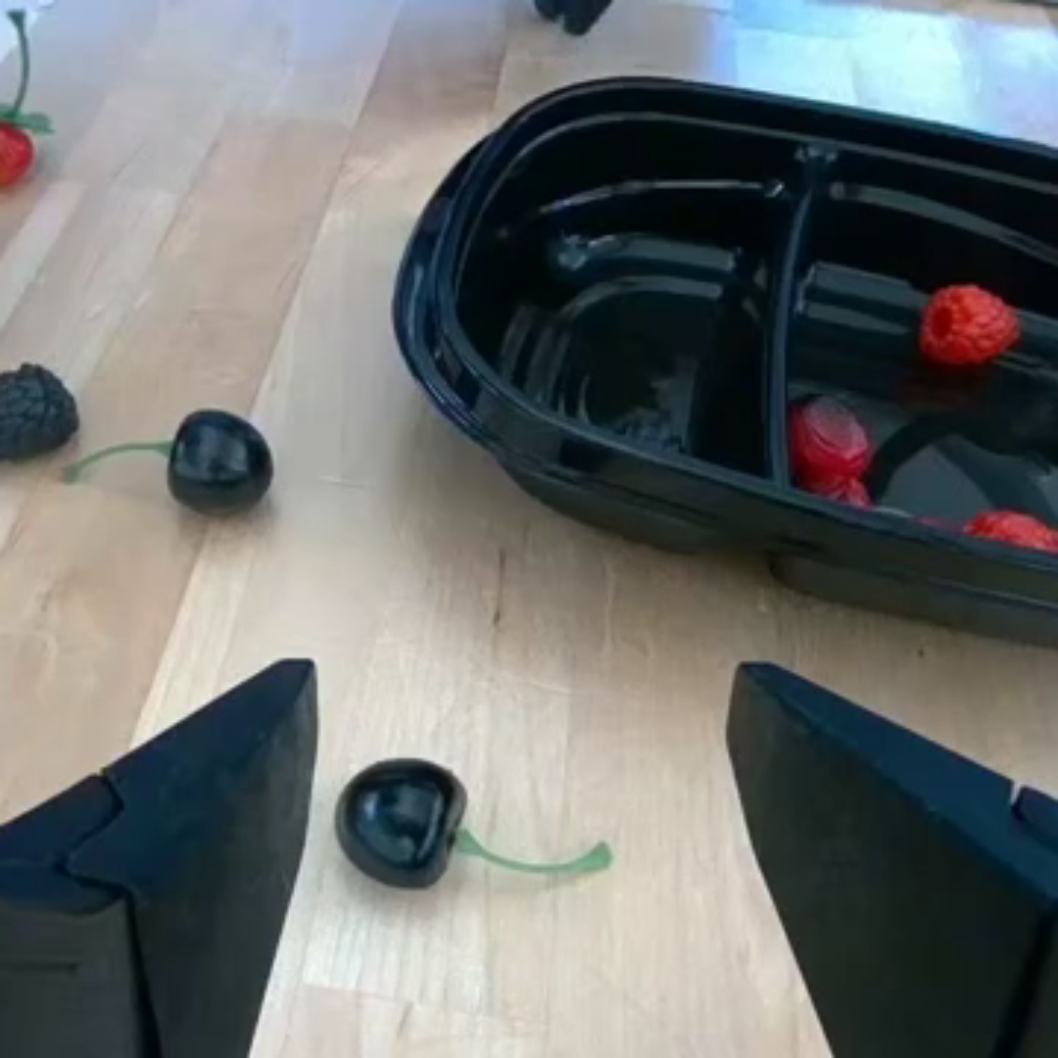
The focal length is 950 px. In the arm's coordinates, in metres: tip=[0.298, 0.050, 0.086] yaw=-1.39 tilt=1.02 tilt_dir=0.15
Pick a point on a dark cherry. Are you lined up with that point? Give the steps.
Dark cherry: pixel (398, 818)
Going straight down, the gripper lands at: (476, 941)
Offset right in the picture ~ -0.015 m
Offset up in the picture ~ 0.017 m
Picture right, in the arm's axes = (cos(yaw), sin(yaw)) = (cos(-1.39), sin(-1.39)) = (0.180, -0.984)
Picture up, in the arm's axes = (-sin(yaw), cos(yaw)) = (0.984, 0.180)
Move = offset right * picture right + offset up * picture up = -0.015 * (0.180, -0.984) + 0.017 * (0.984, 0.180) = (0.014, 0.018) m
Goal = tip + move = (0.298, 0.050) + (0.014, 0.018) = (0.312, 0.068) m
Distance to move = sqrt(0.014**2 + 0.018**2) = 0.023 m
Lined up (within 0.02 m)? 0.023 >= 0.02, so no
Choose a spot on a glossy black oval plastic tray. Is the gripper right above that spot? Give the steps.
Glossy black oval plastic tray: pixel (674, 515)
Going straight down, the gripper lands at: (476, 941)
Offset right in the picture ~ 0.041 m
Offset up in the picture ~ 0.076 m
Picture right, in the arm's axes = (cos(yaw), sin(yaw)) = (cos(-1.39), sin(-1.39)) = (0.180, -0.984)
Picture up, in the arm's axes = (-sin(yaw), cos(yaw)) = (0.984, 0.180)
Move = offset right * picture right + offset up * picture up = 0.041 * (0.180, -0.984) + 0.076 * (0.984, 0.180) = (0.082, -0.027) m
Goal = tip + move = (0.298, 0.050) + (0.082, -0.027) = (0.380, 0.023) m
Distance to move = sqrt(0.082**2 + (-0.027)**2) = 0.086 m
Lined up (within 0.02 m)? 0.086 >= 0.02, so no
